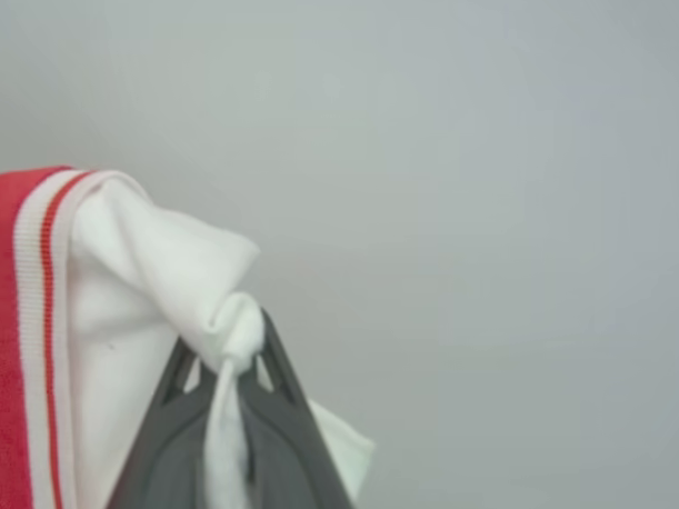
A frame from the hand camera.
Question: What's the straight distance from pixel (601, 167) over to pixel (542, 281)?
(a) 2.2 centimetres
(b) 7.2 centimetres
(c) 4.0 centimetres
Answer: (b)

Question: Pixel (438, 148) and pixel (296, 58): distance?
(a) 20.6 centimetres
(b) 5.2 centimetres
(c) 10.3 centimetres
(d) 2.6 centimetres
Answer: (c)

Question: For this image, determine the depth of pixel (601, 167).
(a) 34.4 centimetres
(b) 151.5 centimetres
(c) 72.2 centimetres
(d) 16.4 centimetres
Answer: (a)

